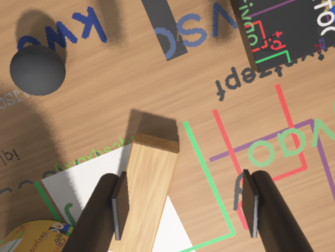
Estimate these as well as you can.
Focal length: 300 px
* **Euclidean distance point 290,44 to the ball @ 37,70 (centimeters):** 14.2
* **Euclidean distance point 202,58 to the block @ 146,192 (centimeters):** 9.5
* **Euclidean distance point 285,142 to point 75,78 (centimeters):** 14.9
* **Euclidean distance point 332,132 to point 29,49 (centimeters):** 20.0
